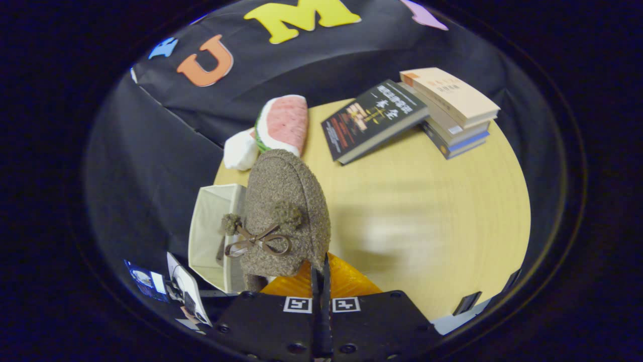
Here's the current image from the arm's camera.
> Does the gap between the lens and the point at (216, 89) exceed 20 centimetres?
yes
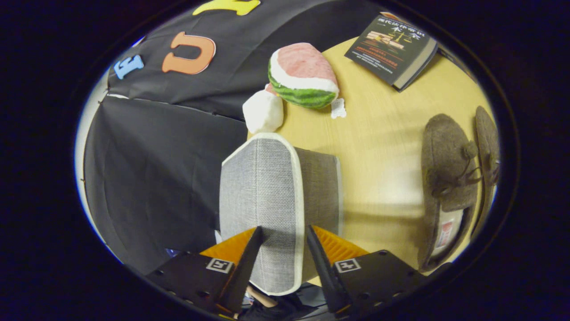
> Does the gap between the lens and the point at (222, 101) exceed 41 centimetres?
yes
